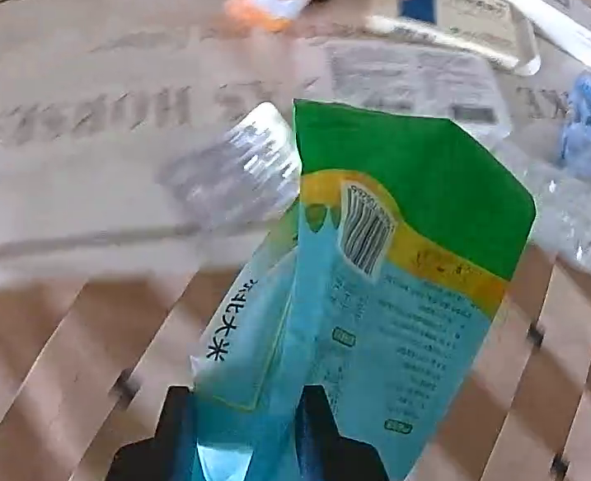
Input: I want to know how far the point near x=413, y=81 is from the spot at pixel x=405, y=259.
Output: The distance is about 23.4 cm.
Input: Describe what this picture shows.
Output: A gripper reaches toward a colorful printed plastic packet lying on a tan diamond-patterned surface and a sheet of cardboard, with clear plastic packaging and other small items scattered behind it.
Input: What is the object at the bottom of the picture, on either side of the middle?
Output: It is a pair of dark gripper fingers.
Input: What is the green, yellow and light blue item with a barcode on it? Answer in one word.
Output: Packet
